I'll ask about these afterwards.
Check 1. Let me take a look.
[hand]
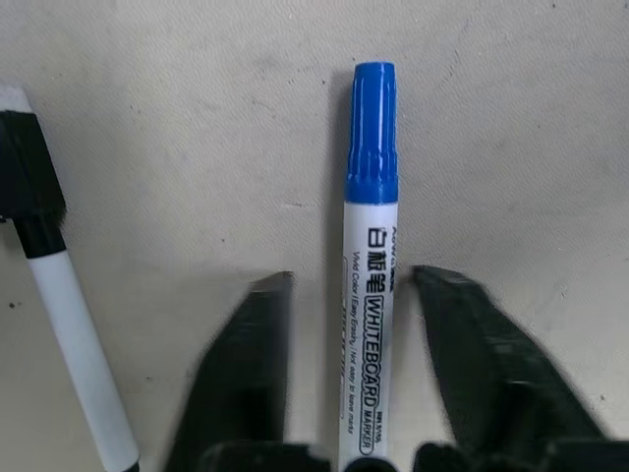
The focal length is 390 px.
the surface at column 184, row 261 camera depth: 4.1 in
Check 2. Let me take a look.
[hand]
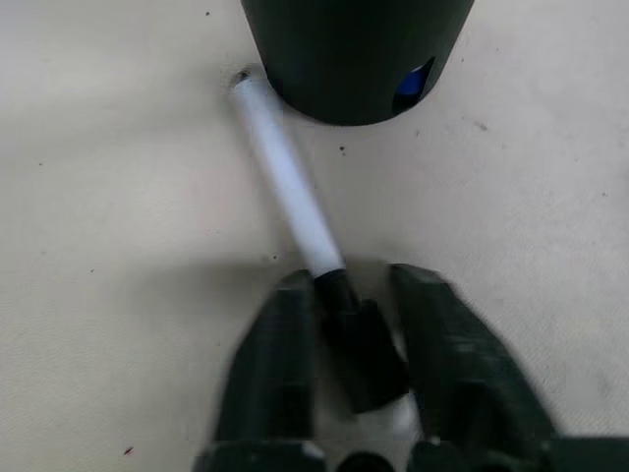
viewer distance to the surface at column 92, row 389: 4.1 in
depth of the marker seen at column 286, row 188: 4.3 in
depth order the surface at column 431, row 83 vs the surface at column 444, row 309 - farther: the surface at column 431, row 83
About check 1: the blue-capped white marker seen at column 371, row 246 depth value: 3.7 in
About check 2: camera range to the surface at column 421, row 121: 4.7 in
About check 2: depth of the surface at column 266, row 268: 4.2 in
